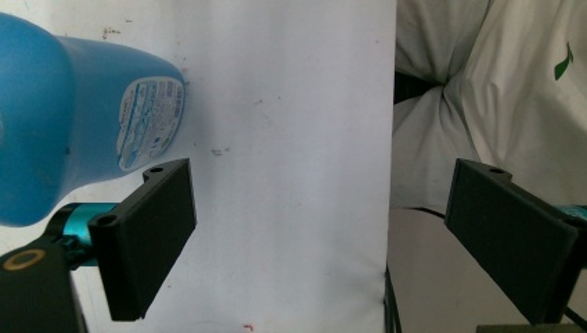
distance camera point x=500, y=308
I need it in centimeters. 112.9 cm
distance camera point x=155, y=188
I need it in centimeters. 7.9 cm
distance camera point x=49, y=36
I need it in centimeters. 10.6 cm
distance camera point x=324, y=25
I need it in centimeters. 25.5 cm
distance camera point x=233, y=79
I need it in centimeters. 25.9 cm
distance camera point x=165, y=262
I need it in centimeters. 8.3 cm
